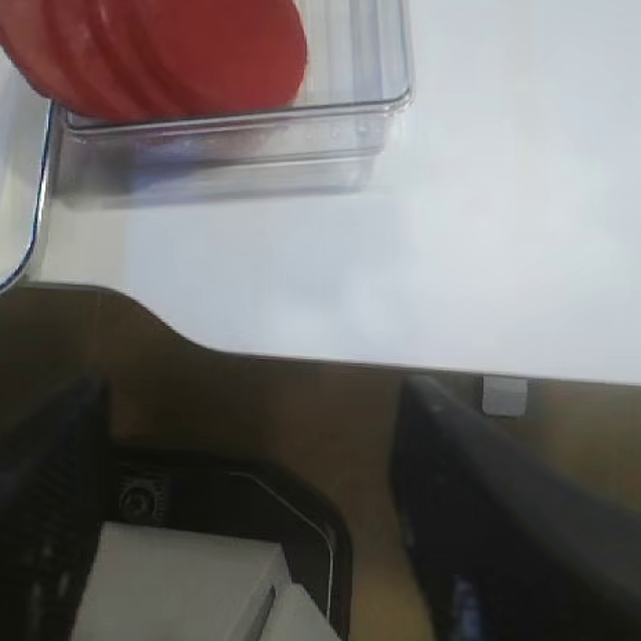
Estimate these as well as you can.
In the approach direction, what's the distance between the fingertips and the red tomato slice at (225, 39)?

About 7in, forward only.

